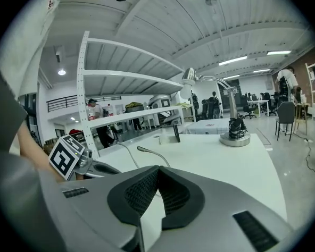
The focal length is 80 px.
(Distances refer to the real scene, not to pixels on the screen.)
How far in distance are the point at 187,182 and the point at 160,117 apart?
4.300 m

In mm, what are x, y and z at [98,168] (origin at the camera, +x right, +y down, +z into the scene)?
(-165, 117, 180)

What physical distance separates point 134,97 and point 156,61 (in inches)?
148.02

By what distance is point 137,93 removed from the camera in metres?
1.390

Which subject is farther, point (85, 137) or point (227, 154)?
point (85, 137)

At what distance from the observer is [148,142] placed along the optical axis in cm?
60.0

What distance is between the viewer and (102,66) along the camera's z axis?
2.865 feet

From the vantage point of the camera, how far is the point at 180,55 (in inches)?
77.78

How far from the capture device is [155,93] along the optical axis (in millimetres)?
1619

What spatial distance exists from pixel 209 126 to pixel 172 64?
1280 mm

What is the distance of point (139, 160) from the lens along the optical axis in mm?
358

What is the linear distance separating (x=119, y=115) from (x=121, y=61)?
0.906 meters

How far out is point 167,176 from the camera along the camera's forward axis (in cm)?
8.3

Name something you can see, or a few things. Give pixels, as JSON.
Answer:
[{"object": "desk lamp", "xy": [235, 137]}]

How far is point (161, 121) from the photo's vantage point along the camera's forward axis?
4.201 metres

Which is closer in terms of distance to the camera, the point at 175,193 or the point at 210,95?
the point at 175,193

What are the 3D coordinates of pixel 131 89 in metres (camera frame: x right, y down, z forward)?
(-0.412, -0.566, 1.156)

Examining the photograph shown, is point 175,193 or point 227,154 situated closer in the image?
point 175,193
